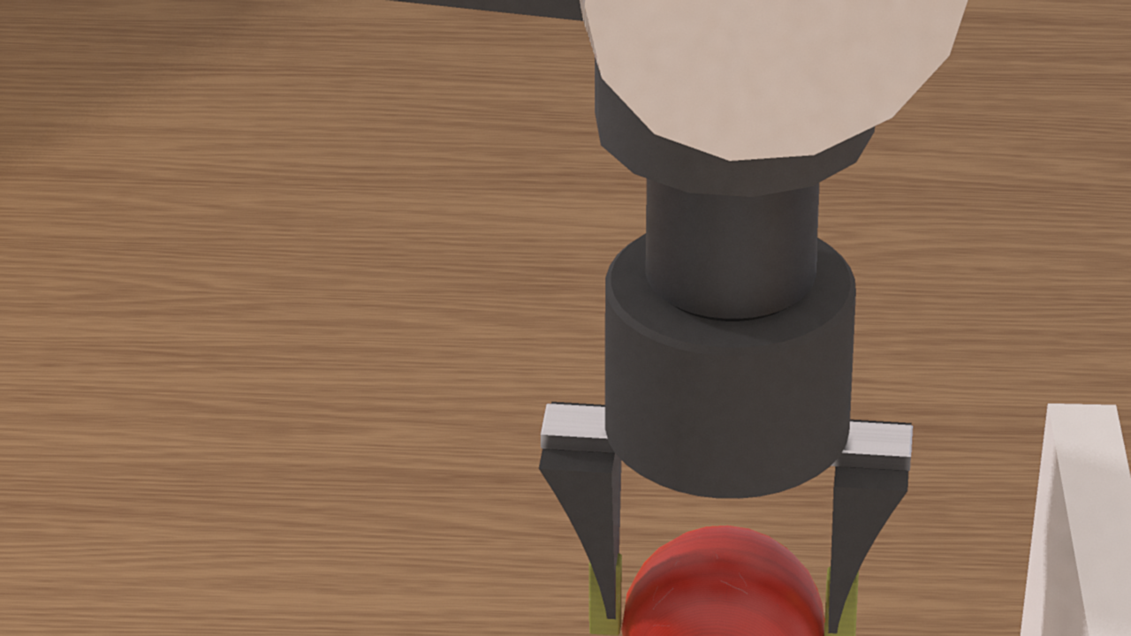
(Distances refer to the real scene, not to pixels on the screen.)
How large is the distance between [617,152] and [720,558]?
15.7 centimetres

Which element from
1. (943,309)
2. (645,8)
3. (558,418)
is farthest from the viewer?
(943,309)

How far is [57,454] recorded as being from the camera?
3.073 meters

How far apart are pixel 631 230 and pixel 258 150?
1.213 ft

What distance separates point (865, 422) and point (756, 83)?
17.1cm

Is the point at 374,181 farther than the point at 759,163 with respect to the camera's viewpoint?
Yes

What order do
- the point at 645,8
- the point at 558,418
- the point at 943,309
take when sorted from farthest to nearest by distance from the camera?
1. the point at 943,309
2. the point at 558,418
3. the point at 645,8

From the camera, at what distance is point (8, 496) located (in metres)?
3.023

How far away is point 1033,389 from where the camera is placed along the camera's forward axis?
3.188 metres

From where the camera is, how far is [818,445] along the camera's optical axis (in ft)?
3.425

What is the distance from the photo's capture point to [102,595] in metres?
2.918

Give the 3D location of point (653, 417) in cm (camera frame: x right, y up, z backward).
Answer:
(2.4, -2.8, -103.6)

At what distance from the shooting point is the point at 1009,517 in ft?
9.954

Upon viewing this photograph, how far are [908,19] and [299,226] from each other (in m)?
2.456

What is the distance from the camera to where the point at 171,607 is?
9.542 feet

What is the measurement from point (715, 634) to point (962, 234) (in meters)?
2.329

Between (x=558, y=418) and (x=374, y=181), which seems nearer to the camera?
(x=558, y=418)

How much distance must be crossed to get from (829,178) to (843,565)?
2398mm

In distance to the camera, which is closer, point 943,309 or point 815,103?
point 815,103

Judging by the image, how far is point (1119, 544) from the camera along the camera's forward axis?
1035 mm

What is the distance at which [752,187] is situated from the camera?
98.1 cm

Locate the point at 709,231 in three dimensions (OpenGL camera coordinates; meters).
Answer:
(0.039, 0.023, -1.007)

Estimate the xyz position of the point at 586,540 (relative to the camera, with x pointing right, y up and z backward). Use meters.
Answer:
(0.006, -0.065, -1.087)
